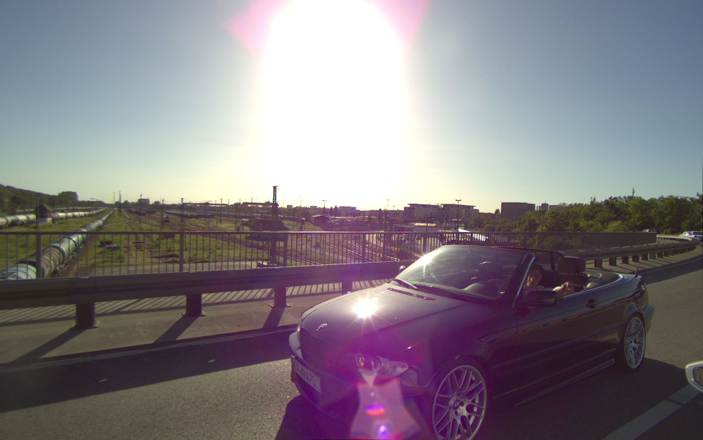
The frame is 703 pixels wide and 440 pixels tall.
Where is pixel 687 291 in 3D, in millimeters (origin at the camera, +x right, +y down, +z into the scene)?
(7835, 1552, 8488)

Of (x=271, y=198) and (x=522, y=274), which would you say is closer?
(x=522, y=274)

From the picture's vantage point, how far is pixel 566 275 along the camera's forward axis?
3.49 meters

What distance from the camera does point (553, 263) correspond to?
479 centimetres

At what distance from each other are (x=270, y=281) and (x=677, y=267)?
15.8m

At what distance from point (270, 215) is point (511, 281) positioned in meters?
63.2

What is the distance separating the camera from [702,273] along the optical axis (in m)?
11.8

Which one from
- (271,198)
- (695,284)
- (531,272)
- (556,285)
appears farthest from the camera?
(271,198)

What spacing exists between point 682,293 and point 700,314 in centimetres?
253

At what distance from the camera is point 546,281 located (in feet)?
14.0

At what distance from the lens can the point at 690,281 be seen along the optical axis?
9.97 meters

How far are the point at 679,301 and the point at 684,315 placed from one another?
148 cm

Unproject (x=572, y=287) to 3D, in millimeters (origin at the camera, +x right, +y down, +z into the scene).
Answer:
(2396, 686, 3967)

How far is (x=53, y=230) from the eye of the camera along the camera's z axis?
663cm

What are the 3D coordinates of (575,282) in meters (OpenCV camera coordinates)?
(2.50, 0.65, 4.07)

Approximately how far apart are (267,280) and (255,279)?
0.20 metres

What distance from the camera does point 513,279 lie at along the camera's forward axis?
5.01 metres

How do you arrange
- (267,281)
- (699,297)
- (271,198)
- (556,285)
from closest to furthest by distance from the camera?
(556,285)
(267,281)
(699,297)
(271,198)

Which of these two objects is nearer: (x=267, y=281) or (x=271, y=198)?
(x=267, y=281)

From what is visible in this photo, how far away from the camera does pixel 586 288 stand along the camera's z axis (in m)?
3.24

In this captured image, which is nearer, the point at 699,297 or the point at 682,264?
the point at 699,297

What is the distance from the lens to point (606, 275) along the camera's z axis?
4233 mm

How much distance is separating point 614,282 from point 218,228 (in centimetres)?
736
